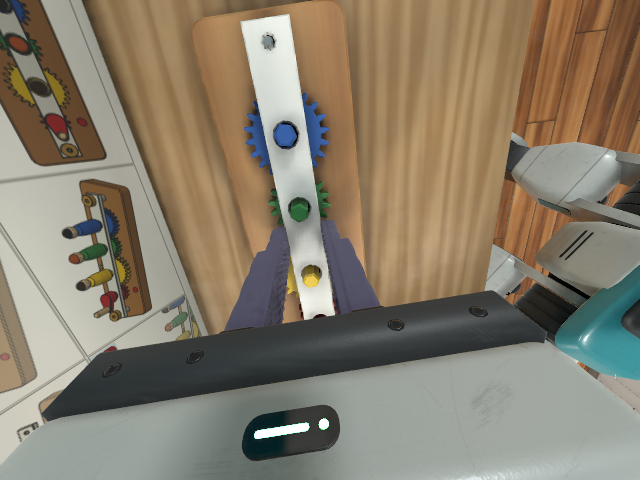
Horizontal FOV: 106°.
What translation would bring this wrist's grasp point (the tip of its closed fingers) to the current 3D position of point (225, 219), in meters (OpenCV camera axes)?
(-0.082, -0.018, 0.037)

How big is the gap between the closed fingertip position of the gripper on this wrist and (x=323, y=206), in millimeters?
30

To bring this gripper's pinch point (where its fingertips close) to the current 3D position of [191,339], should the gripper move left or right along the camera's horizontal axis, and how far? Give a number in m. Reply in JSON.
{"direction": "left", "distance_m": 0.028}

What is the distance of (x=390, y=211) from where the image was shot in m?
0.25

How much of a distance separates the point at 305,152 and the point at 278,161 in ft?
0.07

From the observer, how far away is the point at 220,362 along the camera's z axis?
0.07 m

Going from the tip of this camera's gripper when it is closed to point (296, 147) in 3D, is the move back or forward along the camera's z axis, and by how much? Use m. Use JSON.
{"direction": "back", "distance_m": 0.032}

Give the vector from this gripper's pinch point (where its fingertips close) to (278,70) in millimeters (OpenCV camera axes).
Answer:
(-14, -106, -51)

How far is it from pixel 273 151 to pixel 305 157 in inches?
0.92

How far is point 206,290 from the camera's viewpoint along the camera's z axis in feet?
0.90

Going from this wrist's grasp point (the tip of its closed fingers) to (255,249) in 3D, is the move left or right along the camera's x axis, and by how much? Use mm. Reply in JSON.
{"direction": "left", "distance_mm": 49}

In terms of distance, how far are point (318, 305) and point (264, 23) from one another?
0.695ft

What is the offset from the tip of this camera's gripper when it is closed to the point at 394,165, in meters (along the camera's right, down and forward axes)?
(0.085, -0.069, 0.028)

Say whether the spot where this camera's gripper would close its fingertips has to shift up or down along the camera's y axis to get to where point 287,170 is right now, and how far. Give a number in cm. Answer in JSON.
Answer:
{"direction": "up", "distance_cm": 4.9}

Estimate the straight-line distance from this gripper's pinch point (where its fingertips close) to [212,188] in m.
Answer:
0.10

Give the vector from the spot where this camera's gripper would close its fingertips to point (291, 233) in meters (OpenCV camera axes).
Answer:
(-0.011, -0.003, -0.008)

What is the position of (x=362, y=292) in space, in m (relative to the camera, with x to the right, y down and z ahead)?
(0.018, 0.022, 0.104)

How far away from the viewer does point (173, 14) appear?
0.601 ft

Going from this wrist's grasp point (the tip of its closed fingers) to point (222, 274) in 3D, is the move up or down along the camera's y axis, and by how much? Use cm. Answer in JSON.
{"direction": "down", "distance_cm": 4.1}

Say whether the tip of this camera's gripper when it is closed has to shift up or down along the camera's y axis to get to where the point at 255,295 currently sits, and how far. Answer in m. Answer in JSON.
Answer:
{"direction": "down", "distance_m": 0.029}
